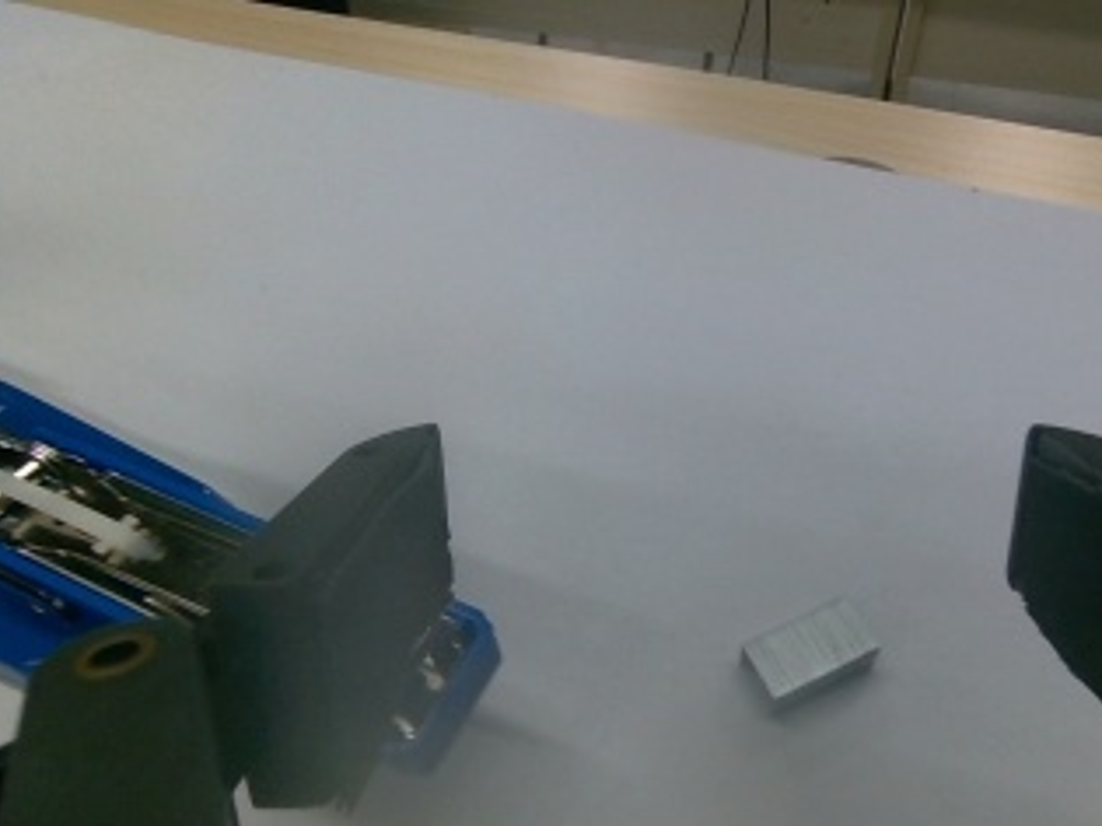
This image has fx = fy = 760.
how long the small staple block at 813,649 in real life
About 2.4 cm.
depth of the small staple block at 813,649
About 14.9 cm.
the small staple block at 813,649, width
About 1.3 cm.
